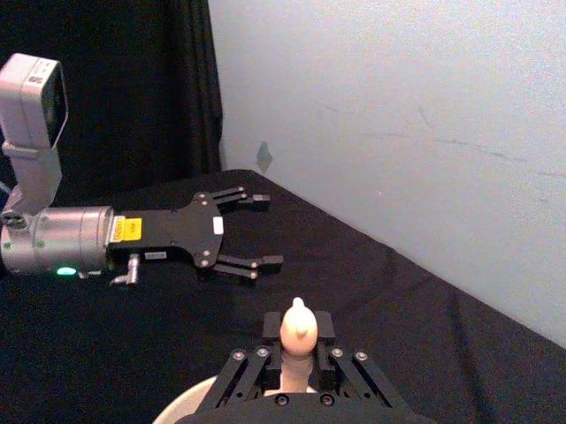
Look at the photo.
1. Tell me the distance from the viewpoint to pixel <500, 167>. Use a full sentence.
Looking through the camera, pixel <500, 167> is about 0.365m away.
2. Give me the range from the camera to pixel <294, 94>. Use a full sentence.
Pixel <294, 94> appears at a camera distance of 0.625m.
3. how far is it pixel <348, 24> to pixel <221, 14>
Use a full sentence.
Pixel <348, 24> and pixel <221, 14> are 0.400m apart.
4. need distance pixel <294, 94> to pixel <328, 12>
Use a full sentence.
The direct distance between pixel <294, 94> and pixel <328, 12> works out to 0.150m.
